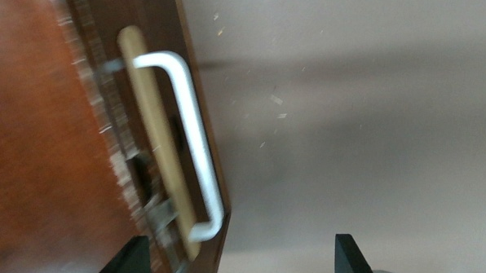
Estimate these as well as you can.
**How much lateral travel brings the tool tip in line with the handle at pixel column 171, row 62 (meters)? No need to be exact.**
Left 0.05m.

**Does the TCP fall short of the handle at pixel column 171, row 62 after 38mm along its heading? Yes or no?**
Yes.

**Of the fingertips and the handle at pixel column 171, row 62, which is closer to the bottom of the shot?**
The fingertips.

